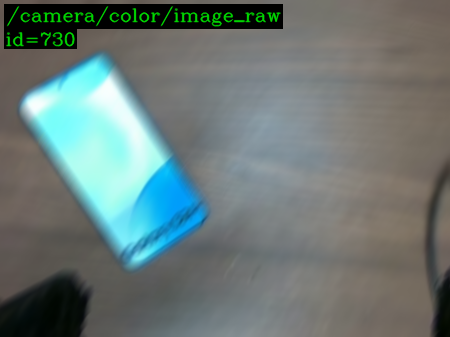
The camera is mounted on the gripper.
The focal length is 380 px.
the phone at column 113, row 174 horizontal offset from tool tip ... 11.7 centimeters left
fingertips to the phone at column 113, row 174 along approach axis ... 18.7 centimeters
